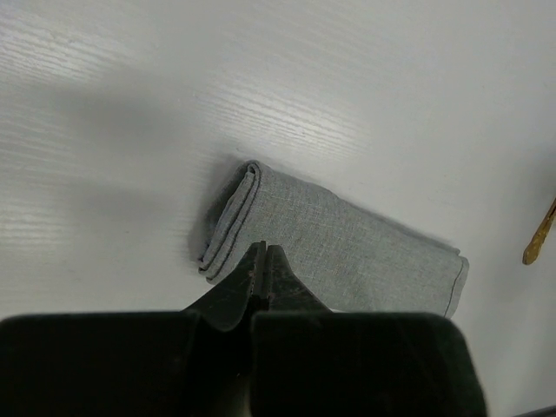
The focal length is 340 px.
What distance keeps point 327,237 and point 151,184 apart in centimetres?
12.1

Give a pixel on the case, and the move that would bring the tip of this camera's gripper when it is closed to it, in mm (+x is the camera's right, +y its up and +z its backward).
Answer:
(365, 252), offset (71, -14, -113)

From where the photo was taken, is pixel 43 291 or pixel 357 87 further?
pixel 357 87

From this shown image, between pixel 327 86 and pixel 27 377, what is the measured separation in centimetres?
23.5

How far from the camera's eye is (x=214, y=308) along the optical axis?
3.10 inches

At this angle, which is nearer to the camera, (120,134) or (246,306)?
(246,306)

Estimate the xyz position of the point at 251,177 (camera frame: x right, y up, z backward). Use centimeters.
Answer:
(-1.7, 2.1, -20.2)

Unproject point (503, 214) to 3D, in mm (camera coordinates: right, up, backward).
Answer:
(247, -1, -373)

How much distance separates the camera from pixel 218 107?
0.207m

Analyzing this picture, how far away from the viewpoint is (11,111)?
165mm

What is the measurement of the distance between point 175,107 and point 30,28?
0.073 metres

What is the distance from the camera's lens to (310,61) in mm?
224

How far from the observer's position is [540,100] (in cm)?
34.2

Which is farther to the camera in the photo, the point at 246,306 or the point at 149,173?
the point at 149,173

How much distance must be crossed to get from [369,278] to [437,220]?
0.347 feet

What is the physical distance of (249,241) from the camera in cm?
21.5

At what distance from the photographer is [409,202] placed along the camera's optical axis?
0.304 m

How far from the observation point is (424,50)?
261 millimetres
